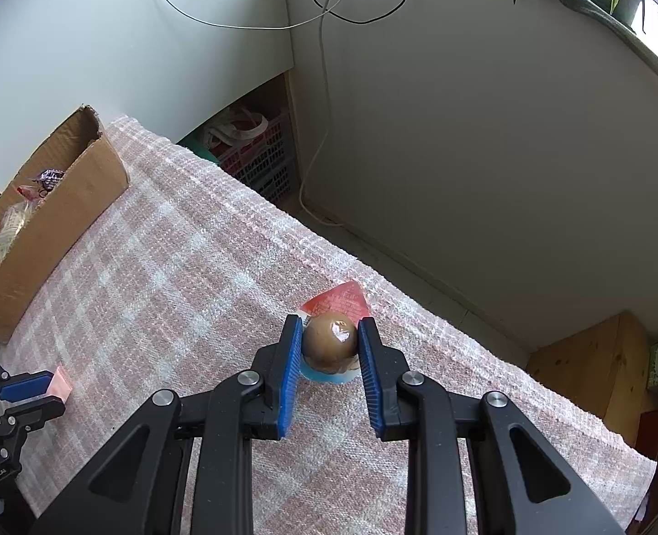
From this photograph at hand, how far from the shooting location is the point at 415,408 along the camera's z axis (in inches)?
2.82

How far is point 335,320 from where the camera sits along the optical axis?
0.388ft

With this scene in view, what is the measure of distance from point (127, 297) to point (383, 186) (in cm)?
59.2

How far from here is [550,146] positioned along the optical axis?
0.988 feet

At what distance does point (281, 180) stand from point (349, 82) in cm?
41.8

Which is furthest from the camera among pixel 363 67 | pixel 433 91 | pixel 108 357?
pixel 363 67

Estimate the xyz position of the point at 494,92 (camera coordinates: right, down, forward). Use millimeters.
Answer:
(248, -255, 304)

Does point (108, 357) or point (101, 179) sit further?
point (101, 179)

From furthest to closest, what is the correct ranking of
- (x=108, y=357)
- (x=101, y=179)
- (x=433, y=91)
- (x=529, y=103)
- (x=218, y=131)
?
(x=218, y=131), (x=433, y=91), (x=529, y=103), (x=101, y=179), (x=108, y=357)

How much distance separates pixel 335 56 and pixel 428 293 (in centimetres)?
70.4

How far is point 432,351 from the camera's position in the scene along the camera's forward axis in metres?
0.144

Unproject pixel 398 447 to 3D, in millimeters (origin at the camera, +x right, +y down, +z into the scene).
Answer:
(37, 95, 123)

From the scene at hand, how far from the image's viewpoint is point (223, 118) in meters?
0.622

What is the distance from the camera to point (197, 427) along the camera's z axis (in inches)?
2.58

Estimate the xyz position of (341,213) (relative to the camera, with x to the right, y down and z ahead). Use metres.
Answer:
(0.038, -0.168, 0.859)

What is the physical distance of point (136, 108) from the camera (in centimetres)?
31.7

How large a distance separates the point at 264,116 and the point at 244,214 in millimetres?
566

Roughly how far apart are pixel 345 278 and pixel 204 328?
90mm

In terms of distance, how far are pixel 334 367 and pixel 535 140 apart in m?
0.440

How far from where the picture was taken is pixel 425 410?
66 mm

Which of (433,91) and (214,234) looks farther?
(433,91)

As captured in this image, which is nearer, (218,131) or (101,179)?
(101,179)

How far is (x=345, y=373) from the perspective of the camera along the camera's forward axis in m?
0.122
